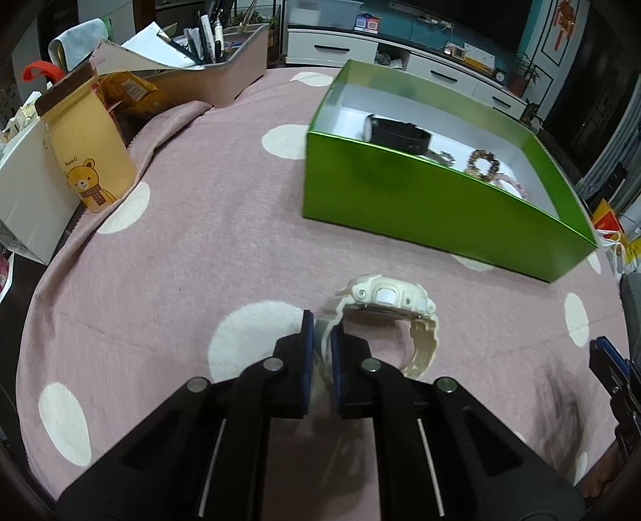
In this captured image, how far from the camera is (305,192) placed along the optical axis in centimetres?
16.1

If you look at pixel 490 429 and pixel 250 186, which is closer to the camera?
pixel 490 429

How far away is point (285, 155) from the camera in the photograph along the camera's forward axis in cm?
22.3

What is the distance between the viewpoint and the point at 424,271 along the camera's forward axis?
171 mm

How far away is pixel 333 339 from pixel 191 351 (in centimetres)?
9.1

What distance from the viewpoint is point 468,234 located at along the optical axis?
0.516 feet

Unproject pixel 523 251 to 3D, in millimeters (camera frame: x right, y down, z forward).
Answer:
(169, -2, 154)

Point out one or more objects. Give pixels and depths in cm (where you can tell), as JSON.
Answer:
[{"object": "yellow bear pouch", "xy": [88, 160]}, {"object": "green box", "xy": [421, 209], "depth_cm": 15.0}, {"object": "cream digital watch", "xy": [385, 299], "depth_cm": 10.5}, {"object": "pen organiser tray", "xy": [216, 76], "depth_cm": 23.3}, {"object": "white carton", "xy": [24, 192]}]

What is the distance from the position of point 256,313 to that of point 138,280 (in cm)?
9.4

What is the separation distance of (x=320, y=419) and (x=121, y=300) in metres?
0.156

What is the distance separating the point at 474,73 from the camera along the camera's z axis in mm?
1210

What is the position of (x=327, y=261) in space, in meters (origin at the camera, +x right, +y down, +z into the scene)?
(0.005, 0.005, 0.167)

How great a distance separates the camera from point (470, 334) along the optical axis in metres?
0.147

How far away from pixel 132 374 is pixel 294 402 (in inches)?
4.89

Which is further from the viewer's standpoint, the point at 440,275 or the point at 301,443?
the point at 440,275

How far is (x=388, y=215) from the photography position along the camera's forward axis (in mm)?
163

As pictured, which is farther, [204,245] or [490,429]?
[204,245]

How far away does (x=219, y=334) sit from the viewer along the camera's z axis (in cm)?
13.4
